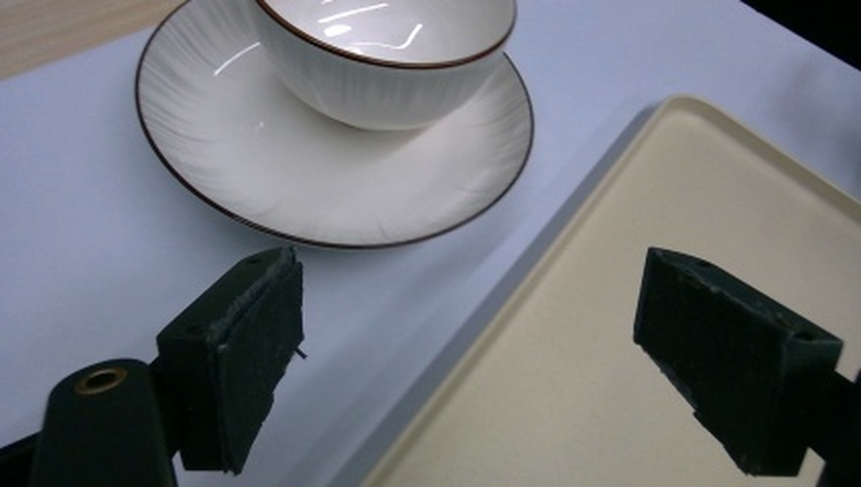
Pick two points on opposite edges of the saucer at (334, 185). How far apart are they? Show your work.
Real size: about 16.6 cm
Edge pixels: (137, 92), (518, 174)
Apparent size = sqrt((518 - 137)^2 + (174 - 92)^2) = 390 px
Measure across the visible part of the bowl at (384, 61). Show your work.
Real size: about 9.1 cm
Edge pixels: (273, 64), (496, 64)
Apparent size = 496 - 273 = 223 px
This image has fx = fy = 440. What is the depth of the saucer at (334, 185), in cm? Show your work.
Distance from the camera = focal length * real size / apparent size = 440 * 16.6 / 390 = 18.7 cm
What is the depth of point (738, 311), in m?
0.071
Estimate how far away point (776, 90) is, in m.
0.354
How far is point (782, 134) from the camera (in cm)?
32.6
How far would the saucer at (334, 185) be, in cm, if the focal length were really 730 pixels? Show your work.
Distance from the camera = focal length * real size / apparent size = 730 * 16.6 / 390 = 31.1 cm
